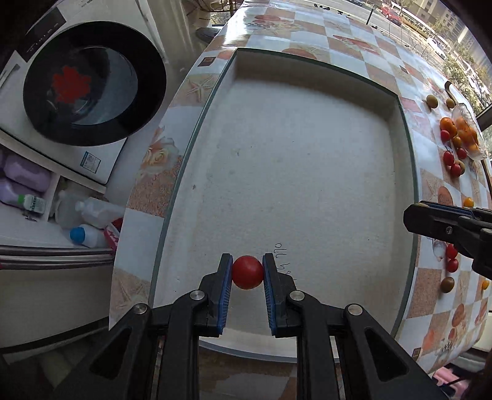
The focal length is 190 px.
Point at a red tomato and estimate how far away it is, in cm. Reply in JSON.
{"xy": [247, 272], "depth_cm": 11.0}
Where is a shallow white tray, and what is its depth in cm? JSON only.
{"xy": [292, 154], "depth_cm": 16.7}
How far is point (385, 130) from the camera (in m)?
0.174
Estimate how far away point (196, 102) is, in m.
0.187
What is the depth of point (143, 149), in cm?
77.5
